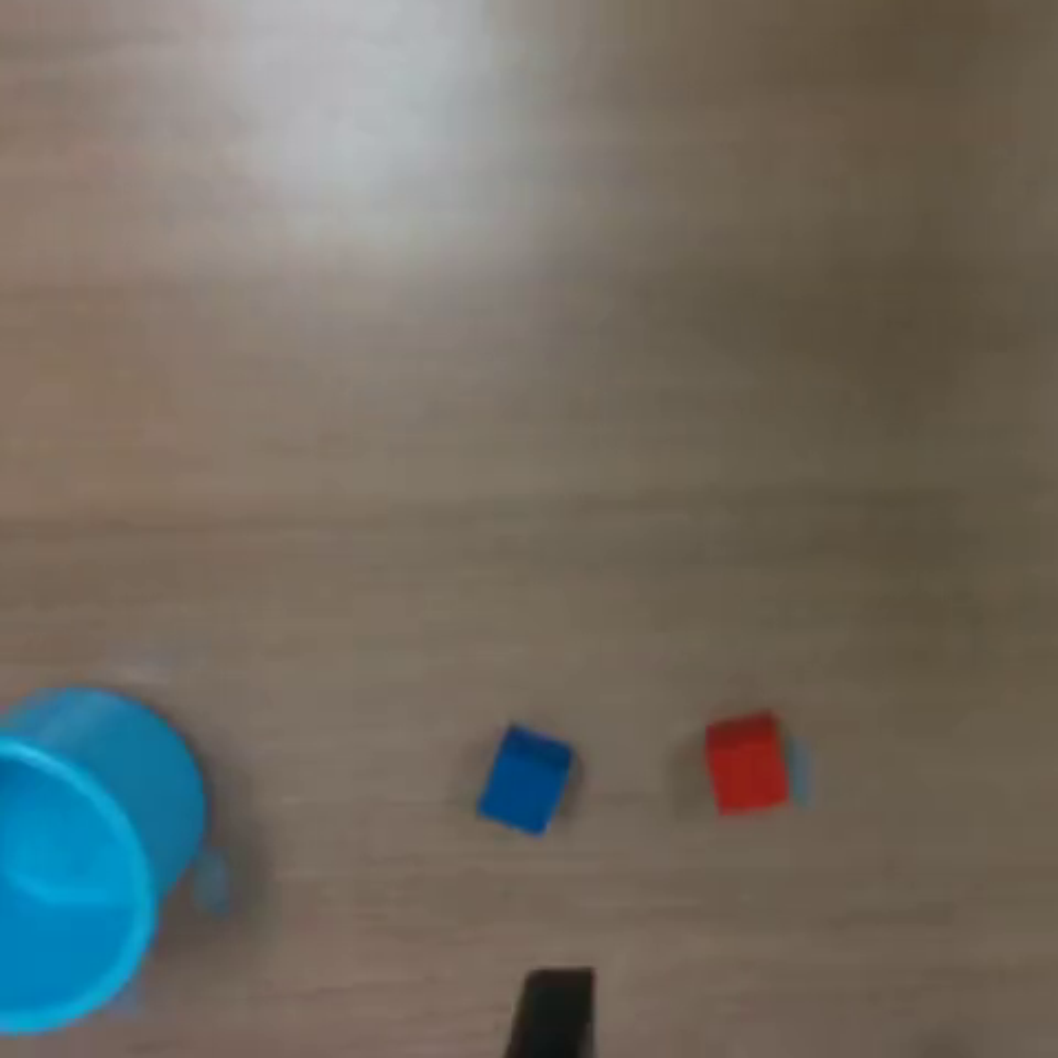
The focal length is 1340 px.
- A curtain drawn across the picture starting from the right side would cover which first, the blue cube at [532, 770] or the red cube at [746, 759]?
- The red cube
- Moving a pointer rightward across the image, is the red cube at [746, 759] reached after the blue cube at [532, 770]?
- Yes
